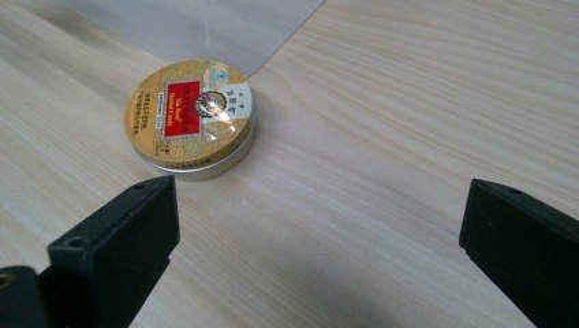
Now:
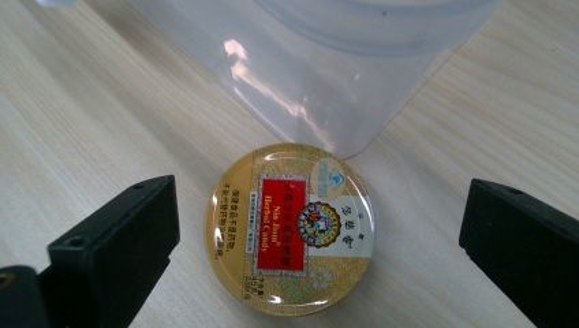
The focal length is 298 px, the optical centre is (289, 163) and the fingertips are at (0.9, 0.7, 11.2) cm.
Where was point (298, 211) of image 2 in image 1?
[194, 98]
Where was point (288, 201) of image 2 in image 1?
[187, 94]
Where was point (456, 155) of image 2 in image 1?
[327, 65]
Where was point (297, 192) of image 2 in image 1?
[193, 88]
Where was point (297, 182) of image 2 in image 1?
[193, 82]
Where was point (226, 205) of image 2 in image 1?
[140, 103]
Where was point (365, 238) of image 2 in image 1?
[245, 107]
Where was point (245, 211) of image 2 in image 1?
[154, 104]
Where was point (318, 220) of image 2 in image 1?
[210, 102]
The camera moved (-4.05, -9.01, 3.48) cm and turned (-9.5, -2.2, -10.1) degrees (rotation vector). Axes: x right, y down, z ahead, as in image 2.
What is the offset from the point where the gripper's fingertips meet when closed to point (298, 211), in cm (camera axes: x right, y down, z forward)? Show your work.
In image 1: (194, 98)
Lens distortion: small
Corrected for the turn = (194, 98) rotated by (9.5, 2.2, 10.1) degrees = (219, 29)
Disparity in y = 29 − 211 = -182 px
Pixels from centre = 29 − 163 = -134 px
Depth = (focal length × move down − pixels from centre × move ahead) / disparity = (298 × (-9.01) − (-134) × 3.48) / (-182) = (-2684.98 − (-466.32)) / (-182) = -2218.66 / (-182) = 12.2 cm
Right of the camera = (x − centre x) × depth / focal length = (298 − 289) × 12.2 / 298 = 0.4 cm
Down from the camera = (y − centre y) × depth / focal length = (211 − 163) × 12.2 / 298 = 2.0 cm
From the fingertips = (right, down, depth) − fingertips = (0.4, 2.0, 12.2) − (0.9, 0.7, 11.2) = (-0.5, 1.3, 1.0) cm
Between the fingers? maybe
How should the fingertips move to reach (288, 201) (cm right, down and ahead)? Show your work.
In image 1: (187, 94)
Lens distortion: small
Corrected for the turn = (187, 94) rotated by (9.5, 2.2, 10.1) degrees = (213, 24)
Disparity in y = 24 − 201 = -177 px
Pixels from centre = 24 − 163 = -139 px
Depth = (focal length × move down − pixels from centre × move ahead) / disparity = (298 × (-9.01) − (-139) × 3.48) / (-177) = (-2684.98 − (-483.72)) / (-177) = -2201.26 / (-177) = 12.4 cm
Right of the camera = (x − centre x) × depth / focal length = (288 − 289) × 12.4 / 298 = 0.0 cm
Down from the camera = (y − centre y) × depth / focal length = (201 − 163) × 12.4 / 298 = 1.6 cm
From the fingertips = (right, down, depth) − fingertips = (0.0, 1.6, 12.4) − (0.9, 0.7, 11.2) = (-0.9, 0.9, 1.2) cm
Between the fingers? maybe
